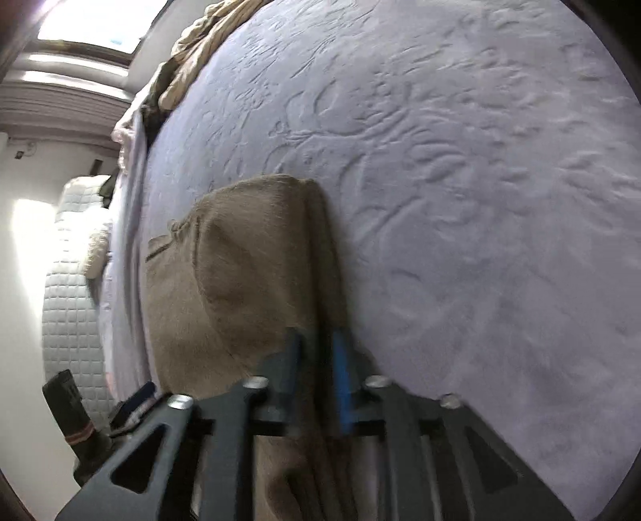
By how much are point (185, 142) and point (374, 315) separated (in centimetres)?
39.0

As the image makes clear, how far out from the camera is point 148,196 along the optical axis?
451 mm

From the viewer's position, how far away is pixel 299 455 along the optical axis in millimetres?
92

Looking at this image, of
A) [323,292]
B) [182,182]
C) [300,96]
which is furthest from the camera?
[182,182]

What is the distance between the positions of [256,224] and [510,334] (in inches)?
5.09

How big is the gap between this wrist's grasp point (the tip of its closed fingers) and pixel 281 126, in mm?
149

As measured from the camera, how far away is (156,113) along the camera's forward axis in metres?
0.53

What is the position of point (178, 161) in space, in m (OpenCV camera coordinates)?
(-0.218, -0.181, 0.324)

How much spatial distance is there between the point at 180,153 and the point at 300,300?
0.37 metres

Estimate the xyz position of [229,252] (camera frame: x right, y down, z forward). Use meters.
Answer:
(-0.048, -0.012, 0.136)

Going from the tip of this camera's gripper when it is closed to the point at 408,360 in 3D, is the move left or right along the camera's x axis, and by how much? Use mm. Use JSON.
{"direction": "right", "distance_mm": 37}

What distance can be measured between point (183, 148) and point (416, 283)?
0.40 m

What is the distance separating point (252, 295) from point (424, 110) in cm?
13.1

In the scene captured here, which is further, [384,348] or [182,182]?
[182,182]

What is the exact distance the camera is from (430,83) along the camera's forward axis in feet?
0.28

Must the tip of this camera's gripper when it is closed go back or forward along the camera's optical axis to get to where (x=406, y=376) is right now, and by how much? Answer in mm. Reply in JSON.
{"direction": "back", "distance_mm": 38}

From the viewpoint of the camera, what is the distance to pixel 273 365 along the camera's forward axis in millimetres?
89

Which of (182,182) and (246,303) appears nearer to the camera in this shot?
(246,303)

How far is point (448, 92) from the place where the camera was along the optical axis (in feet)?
0.27

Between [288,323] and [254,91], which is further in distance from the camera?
[254,91]

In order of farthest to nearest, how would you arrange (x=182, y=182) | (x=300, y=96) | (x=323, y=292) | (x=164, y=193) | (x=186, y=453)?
1. (x=164, y=193)
2. (x=182, y=182)
3. (x=300, y=96)
4. (x=323, y=292)
5. (x=186, y=453)

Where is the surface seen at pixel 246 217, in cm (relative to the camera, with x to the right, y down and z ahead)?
(-3.8, -3.2, 13.4)

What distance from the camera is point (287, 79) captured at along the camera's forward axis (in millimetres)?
161

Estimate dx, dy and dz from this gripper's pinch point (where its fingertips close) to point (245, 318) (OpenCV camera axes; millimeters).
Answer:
(-39, -12, 1)

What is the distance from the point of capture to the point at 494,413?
0.07 meters

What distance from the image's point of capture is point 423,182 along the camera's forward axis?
3.69 inches

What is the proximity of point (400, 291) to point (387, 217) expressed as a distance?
0.03m
